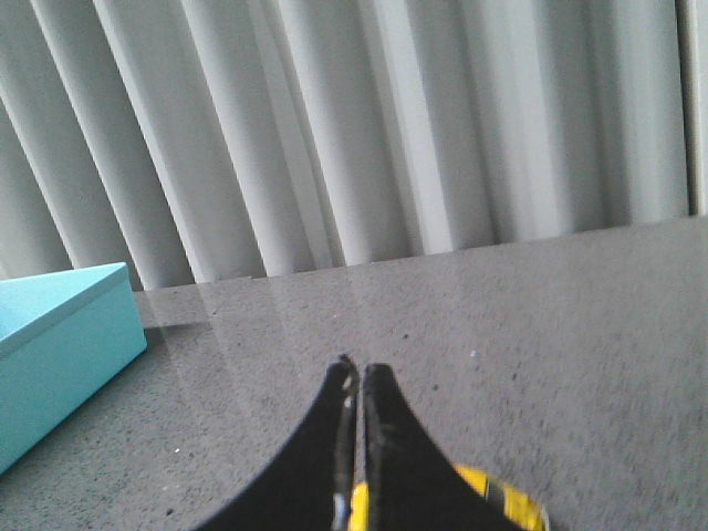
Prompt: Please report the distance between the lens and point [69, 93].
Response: Around 0.737m

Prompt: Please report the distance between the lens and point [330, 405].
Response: Around 0.092m

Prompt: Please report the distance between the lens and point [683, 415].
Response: Around 0.324m

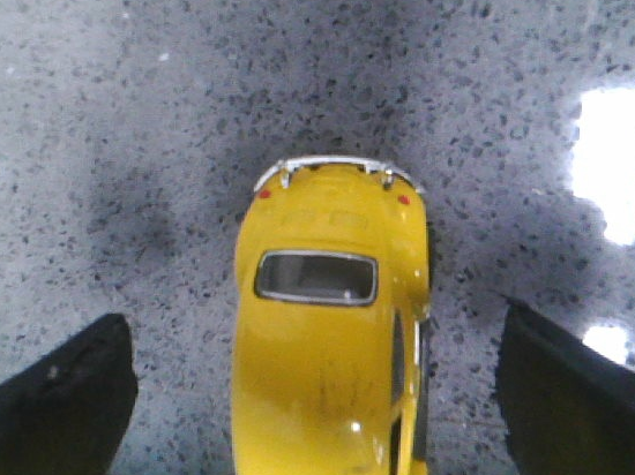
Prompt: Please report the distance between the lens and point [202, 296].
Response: Around 0.158m

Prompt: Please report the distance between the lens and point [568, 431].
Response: Around 0.091m

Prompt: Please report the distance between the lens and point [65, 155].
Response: Around 0.158m

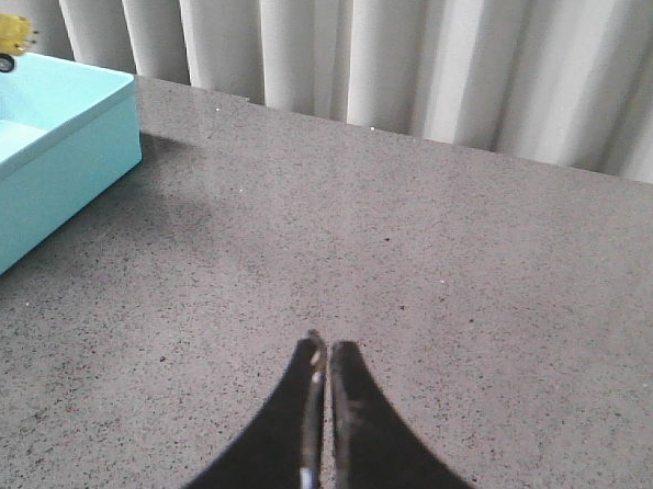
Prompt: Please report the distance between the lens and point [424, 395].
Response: Around 0.408m

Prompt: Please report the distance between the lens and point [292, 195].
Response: Around 0.590m

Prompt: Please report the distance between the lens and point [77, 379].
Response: Around 0.415m

